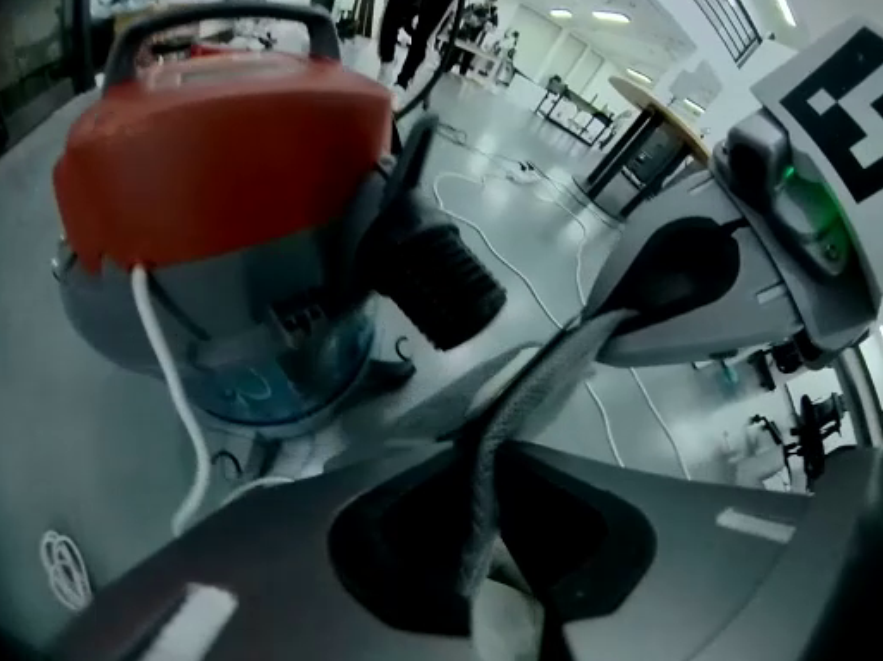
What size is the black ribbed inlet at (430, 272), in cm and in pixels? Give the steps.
Actual span ≈ 5.8 cm
Edges: (399, 241), (484, 326)
Span in the image = √((484 − 399)² + (326 − 241)²) = 120 px
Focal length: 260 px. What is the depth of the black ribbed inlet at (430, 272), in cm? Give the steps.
Depth = focal length × actual span / span in the image = 260 × 5.8 / 120 = 12.6 cm
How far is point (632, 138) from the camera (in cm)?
140.4
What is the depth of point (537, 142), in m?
2.050
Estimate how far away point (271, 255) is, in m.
0.104
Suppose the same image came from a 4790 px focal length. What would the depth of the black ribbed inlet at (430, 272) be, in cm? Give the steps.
Depth = focal length × actual span / span in the image = 4790 × 5.8 / 120 = 231.5 cm
